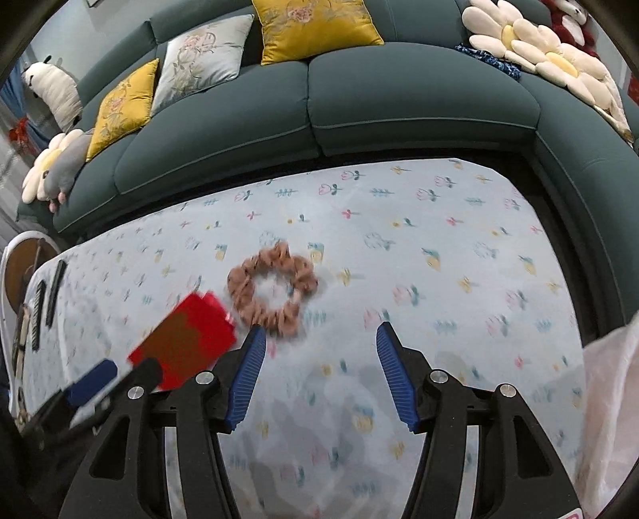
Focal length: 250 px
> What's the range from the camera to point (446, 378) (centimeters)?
7.3 cm.
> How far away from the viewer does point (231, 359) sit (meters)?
0.092 m.
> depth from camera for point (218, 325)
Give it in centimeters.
17.3 cm.
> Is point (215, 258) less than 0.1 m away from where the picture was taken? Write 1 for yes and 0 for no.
0
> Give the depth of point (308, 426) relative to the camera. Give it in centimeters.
15.0 cm.
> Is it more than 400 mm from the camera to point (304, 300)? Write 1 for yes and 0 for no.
0
